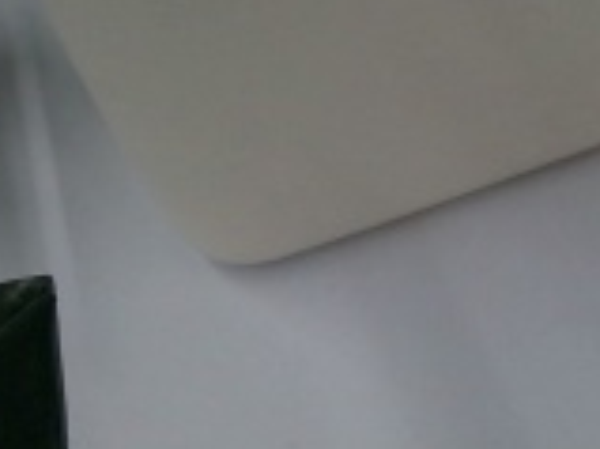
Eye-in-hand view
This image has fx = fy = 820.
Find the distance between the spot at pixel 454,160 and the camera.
The depth is 27.8cm.
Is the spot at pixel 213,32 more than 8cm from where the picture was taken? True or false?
True.
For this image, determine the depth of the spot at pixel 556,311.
I'd estimate 27.4cm.
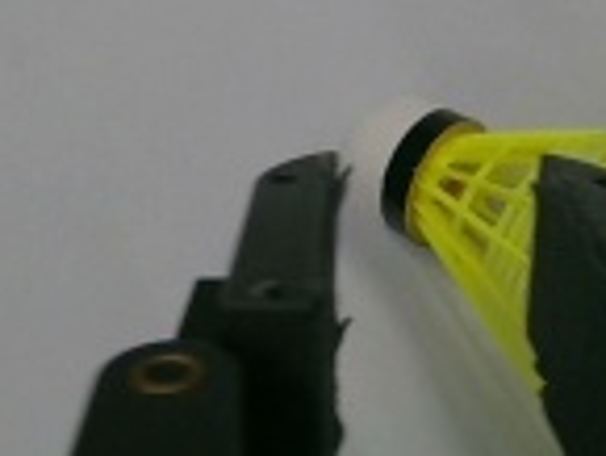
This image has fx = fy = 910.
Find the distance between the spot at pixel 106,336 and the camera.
The depth is 19.1cm.
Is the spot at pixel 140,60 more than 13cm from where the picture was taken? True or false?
True.
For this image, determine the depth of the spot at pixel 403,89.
I'd estimate 20.1cm.
